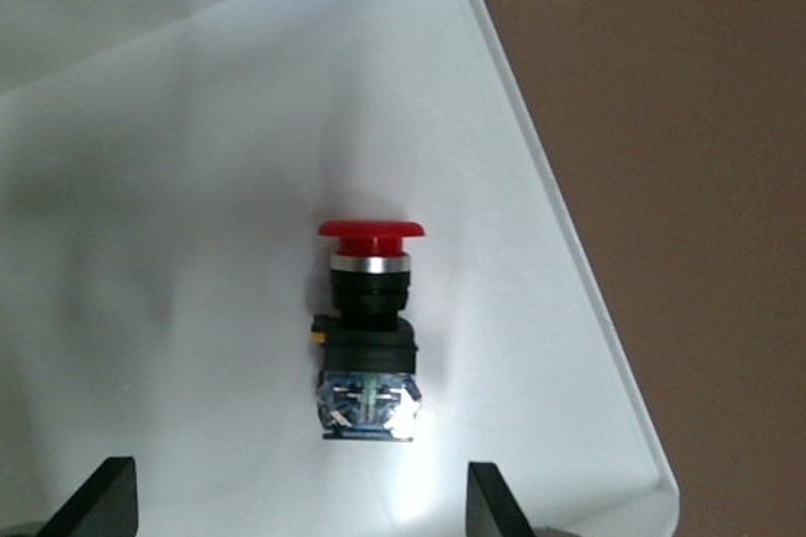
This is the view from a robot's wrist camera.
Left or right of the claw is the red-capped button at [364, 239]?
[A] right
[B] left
[A] right
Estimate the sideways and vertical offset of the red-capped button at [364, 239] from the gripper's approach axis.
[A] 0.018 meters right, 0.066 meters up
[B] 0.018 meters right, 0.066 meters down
[A] 0.018 meters right, 0.066 meters up
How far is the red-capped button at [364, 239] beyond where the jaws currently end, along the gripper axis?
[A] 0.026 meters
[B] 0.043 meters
[B] 0.043 meters
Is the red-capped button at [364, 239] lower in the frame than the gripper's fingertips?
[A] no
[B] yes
[A] no
